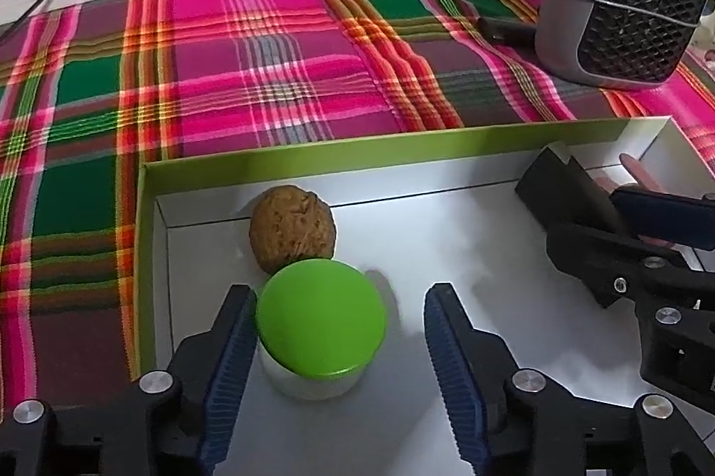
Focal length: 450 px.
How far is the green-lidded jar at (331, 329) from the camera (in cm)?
11.3
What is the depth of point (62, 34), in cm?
22.9
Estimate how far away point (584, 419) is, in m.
0.066
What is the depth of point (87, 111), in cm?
18.8
